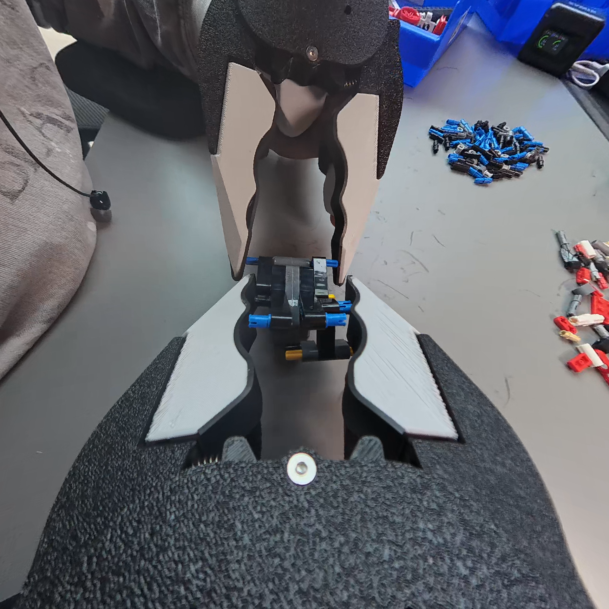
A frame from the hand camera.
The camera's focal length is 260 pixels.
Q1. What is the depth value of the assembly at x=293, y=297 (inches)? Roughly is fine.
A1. 5 in

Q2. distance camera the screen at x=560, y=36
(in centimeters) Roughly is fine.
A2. 36 cm

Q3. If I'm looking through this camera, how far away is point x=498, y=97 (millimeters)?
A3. 341 mm

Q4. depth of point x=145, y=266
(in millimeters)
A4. 179 mm

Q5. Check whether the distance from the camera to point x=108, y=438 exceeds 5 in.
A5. no

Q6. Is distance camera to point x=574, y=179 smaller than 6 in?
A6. no

